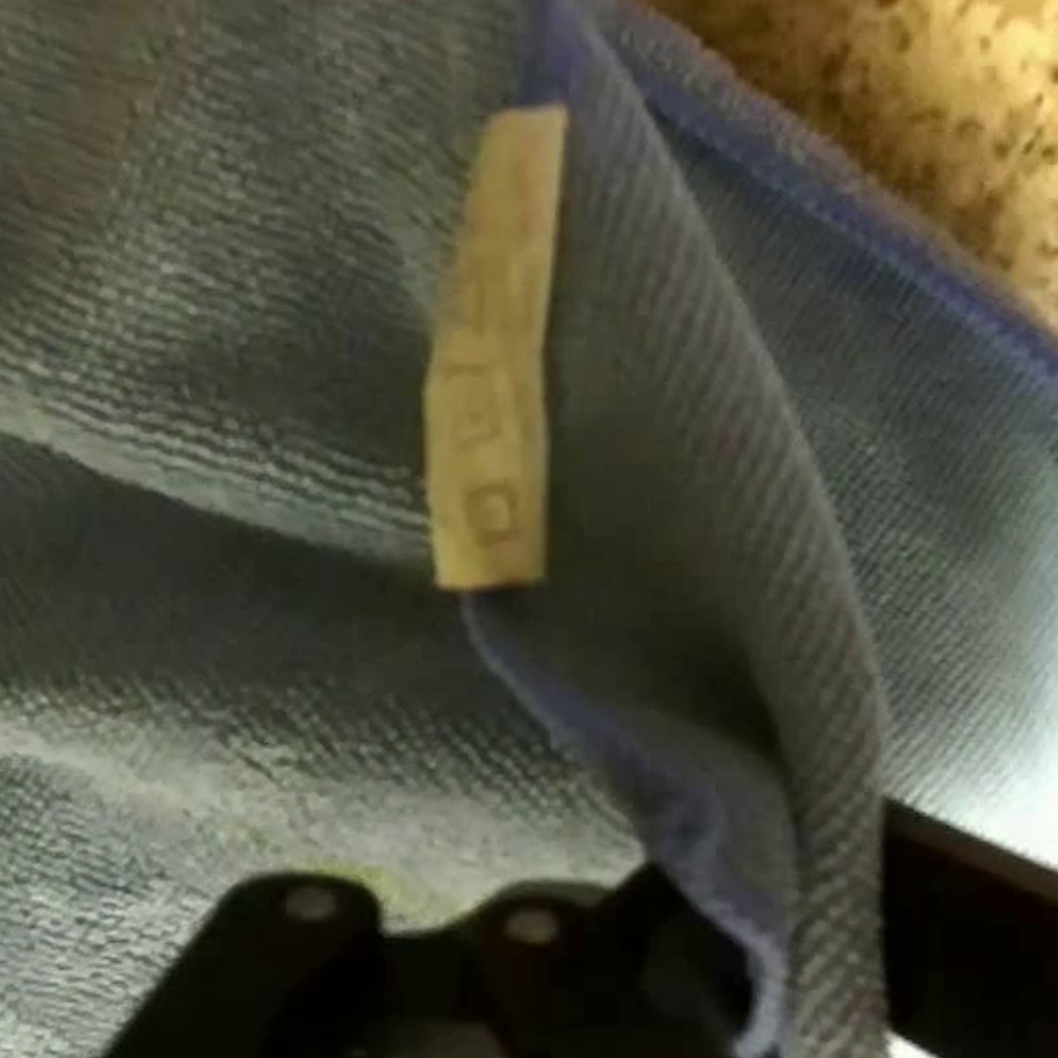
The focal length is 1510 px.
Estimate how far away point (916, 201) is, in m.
0.237
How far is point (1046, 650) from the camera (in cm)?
24.1
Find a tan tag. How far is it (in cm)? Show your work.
Position in the image: (485, 372)
Edges: (435, 344), (542, 349)
Apparent size = √((542 − 435)² + (349 − 344)²) = 107 px
Physical size ≈ 1.2 cm
Depth = focal length × physical size ÷ apparent size = 1510 × 1.2 ÷ 107 = 16.9 cm
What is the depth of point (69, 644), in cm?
21.1
